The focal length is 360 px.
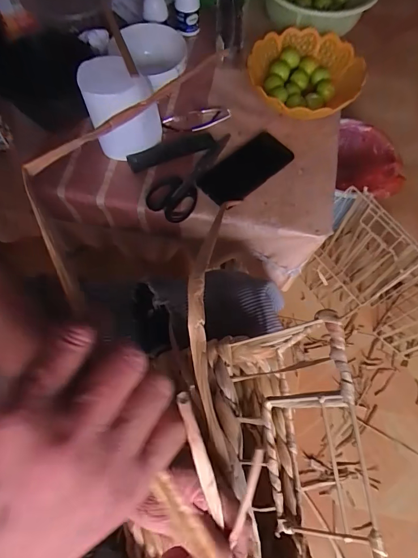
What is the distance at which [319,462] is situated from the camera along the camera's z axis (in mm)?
818

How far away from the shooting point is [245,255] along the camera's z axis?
655 mm

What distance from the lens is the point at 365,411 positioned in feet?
2.838

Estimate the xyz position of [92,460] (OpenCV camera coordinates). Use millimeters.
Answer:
(-53, 82, 162)

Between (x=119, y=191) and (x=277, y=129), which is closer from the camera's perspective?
(x=119, y=191)

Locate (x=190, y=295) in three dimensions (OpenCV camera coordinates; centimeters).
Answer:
(-1.8, 1.5, 34.4)

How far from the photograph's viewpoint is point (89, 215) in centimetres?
62.1

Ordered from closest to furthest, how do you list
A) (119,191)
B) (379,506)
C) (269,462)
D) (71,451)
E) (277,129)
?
(71,451) < (269,462) < (119,191) < (277,129) < (379,506)

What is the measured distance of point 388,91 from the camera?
144.6cm

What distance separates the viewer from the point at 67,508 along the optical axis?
157 mm

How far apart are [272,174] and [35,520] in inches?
21.82

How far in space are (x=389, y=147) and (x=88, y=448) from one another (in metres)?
0.999

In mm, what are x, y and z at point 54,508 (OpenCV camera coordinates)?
(-67, 99, 155)

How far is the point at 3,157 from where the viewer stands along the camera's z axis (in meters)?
0.610

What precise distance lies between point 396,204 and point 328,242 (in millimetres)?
263

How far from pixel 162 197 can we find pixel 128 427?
17.35 inches

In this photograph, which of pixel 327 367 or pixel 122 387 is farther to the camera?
pixel 327 367

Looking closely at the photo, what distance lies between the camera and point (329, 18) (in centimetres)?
65.2

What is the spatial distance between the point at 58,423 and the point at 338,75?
29.16 inches

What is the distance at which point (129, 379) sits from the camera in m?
0.181

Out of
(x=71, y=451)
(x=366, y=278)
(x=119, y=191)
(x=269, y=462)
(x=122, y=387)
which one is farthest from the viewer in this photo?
(x=366, y=278)

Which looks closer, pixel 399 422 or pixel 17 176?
pixel 17 176

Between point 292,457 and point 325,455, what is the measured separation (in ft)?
1.671
